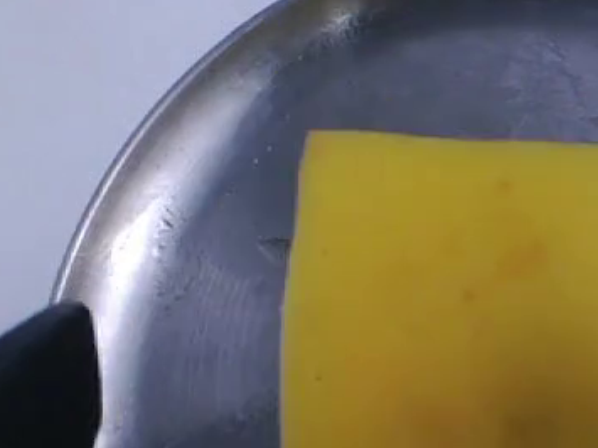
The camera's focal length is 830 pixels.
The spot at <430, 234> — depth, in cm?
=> 18
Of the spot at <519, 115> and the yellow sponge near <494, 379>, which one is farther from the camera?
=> spot at <519, 115>
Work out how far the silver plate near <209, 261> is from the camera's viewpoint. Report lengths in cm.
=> 26
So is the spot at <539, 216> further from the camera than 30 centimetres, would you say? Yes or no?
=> No.
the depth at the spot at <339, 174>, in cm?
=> 19
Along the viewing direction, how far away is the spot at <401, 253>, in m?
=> 0.18
